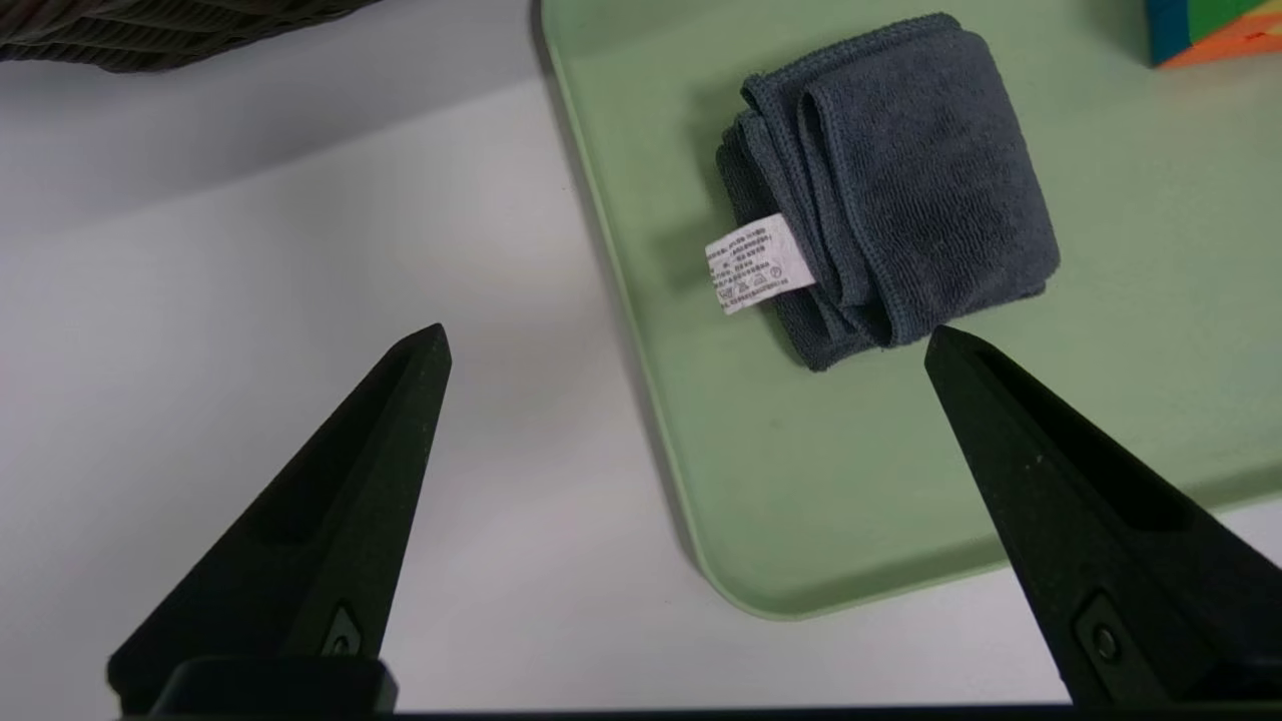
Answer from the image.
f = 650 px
(1) From this vantage point, how far off is the dark towel? A rough figure will do. Say it as you would aloud.
Solution: Two hundred four millimetres.
(2) Would the papery-looking tag make it through a 70 millimetres-wide passage? (yes/no)
Solution: Yes.
(3) What distance separates the papery-looking tag from the camera? A rough figure will do. Say it as you would aloud.
Solution: Two hundred thirteen millimetres.
